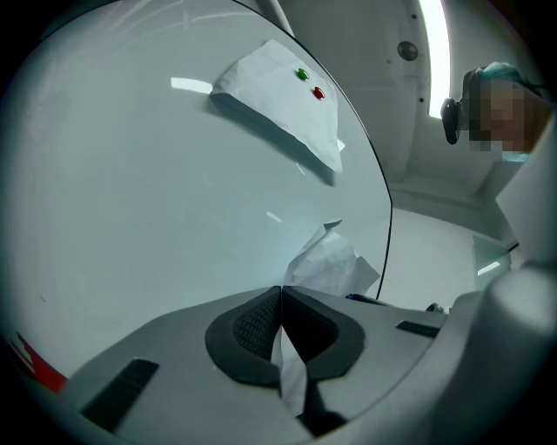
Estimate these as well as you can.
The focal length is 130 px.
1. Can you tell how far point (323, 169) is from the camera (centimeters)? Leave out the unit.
18.3
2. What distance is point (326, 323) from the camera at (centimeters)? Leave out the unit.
5.8
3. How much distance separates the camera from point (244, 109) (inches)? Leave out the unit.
4.4
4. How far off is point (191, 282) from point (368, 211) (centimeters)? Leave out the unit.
36.4
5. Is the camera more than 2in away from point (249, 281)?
yes
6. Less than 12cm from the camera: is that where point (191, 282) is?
yes
